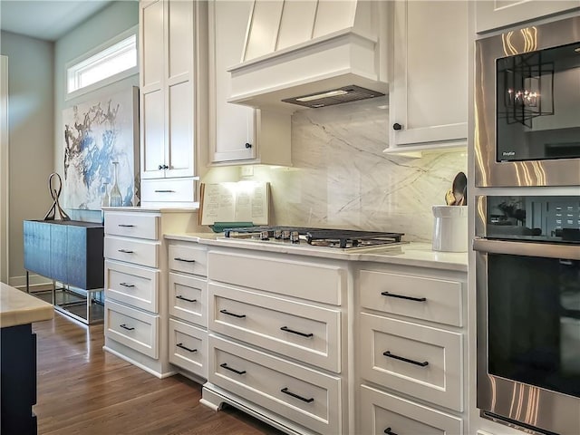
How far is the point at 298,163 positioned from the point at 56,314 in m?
3.06

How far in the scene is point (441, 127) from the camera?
6.64 feet

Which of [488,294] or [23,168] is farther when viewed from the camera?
[23,168]

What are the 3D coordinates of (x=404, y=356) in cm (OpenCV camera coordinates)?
(43, 52, 180)

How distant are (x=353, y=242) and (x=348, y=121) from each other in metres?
0.94

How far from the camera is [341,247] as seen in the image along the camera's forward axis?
6.57ft

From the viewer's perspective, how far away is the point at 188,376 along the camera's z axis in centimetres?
293

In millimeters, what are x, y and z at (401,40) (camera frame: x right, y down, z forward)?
(506, -807, 2180)

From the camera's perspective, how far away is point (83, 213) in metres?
5.31

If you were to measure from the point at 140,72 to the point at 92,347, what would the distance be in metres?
2.10

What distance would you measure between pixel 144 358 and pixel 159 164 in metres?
1.35

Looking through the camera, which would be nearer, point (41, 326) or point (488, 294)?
point (488, 294)

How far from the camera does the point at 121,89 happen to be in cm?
463

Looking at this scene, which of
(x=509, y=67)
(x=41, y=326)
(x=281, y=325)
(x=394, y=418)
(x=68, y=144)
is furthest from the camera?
(x=68, y=144)

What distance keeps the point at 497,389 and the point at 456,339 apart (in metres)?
0.20

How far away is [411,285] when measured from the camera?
1.77 m

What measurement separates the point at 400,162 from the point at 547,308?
1.25 metres

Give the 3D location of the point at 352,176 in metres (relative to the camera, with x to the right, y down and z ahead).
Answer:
(0.35, -0.23, 2.71)

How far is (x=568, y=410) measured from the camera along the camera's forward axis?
4.47ft

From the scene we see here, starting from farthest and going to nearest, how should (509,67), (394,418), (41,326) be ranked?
(41,326), (394,418), (509,67)

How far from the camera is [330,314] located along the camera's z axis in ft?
6.48

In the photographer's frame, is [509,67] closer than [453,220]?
Yes

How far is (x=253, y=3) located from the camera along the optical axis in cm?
273
